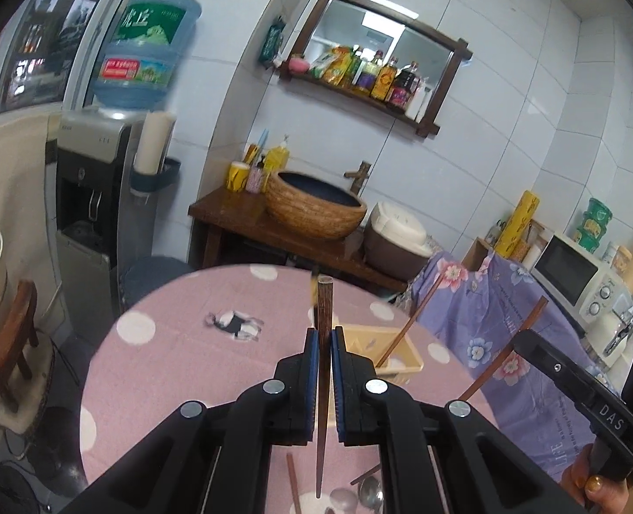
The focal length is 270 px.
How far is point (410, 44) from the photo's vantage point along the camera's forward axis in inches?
34.98

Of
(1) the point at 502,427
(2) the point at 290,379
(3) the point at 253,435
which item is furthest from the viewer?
(1) the point at 502,427

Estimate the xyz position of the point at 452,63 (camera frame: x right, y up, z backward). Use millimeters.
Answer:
(611, 901, -868)

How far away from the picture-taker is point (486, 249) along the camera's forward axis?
1183mm

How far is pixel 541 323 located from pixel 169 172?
1351mm

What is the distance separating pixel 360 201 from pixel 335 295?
0.498m

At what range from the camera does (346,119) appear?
107.2cm

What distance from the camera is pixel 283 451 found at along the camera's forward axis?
0.281 metres

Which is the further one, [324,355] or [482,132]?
[482,132]

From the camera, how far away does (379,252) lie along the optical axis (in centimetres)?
84.3

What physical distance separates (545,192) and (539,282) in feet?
1.774

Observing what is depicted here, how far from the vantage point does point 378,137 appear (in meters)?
1.100

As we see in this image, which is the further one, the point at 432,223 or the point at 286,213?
the point at 432,223

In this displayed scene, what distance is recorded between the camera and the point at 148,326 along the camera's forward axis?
365mm

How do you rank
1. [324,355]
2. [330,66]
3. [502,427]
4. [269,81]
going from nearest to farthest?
[324,355], [502,427], [330,66], [269,81]

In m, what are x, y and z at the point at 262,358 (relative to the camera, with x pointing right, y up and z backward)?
(-0.091, -0.166, -0.414)

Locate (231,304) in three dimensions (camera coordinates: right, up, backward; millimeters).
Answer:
(-164, -91, -494)

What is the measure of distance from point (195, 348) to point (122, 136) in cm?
56.3

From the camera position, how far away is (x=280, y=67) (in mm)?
936

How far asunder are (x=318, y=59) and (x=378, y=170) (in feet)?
1.930

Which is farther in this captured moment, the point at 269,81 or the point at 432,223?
the point at 432,223

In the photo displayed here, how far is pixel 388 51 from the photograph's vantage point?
916 millimetres
